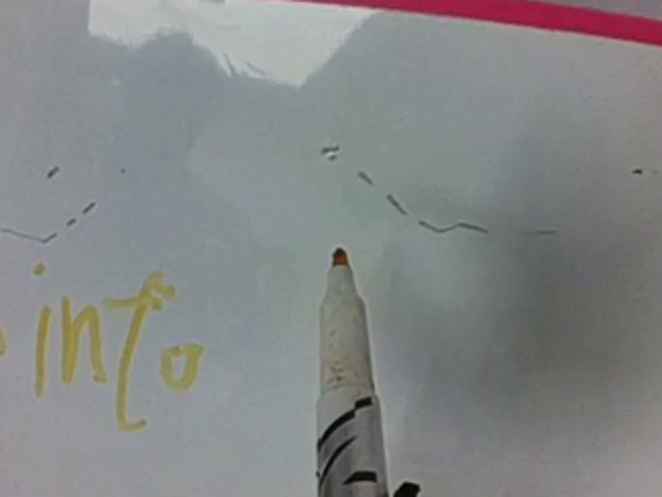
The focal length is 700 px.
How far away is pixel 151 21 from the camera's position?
0.511 ft

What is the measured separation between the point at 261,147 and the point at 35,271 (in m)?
0.080

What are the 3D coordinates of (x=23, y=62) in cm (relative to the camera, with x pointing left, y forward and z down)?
(8.0, 16.5, -4.7)

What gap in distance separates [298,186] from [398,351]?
0.168 ft

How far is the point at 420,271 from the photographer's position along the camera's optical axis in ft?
0.564

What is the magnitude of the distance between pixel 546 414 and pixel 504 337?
0.029m

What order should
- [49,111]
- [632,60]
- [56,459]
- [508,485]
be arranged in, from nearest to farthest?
[632,60]
[49,111]
[508,485]
[56,459]

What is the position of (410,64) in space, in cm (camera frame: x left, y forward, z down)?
(-1.8, 15.1, -4.1)

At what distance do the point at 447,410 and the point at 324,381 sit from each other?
88 millimetres

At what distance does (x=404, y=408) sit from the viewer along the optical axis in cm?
18.9

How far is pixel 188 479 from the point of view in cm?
21.4

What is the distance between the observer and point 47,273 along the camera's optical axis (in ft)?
0.623

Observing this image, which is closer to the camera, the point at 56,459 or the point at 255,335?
the point at 255,335

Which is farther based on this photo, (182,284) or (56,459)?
(56,459)

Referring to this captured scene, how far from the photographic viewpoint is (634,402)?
0.589ft

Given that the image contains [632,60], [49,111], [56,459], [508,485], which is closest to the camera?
[632,60]

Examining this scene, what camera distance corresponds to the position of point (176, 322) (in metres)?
0.189

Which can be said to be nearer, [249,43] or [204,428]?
[249,43]

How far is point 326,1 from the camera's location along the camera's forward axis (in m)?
0.148

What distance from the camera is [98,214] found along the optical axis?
17.9cm

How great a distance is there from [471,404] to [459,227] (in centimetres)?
5.2

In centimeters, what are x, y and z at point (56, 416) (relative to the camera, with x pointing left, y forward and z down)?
(8.9, 21.2, 5.5)
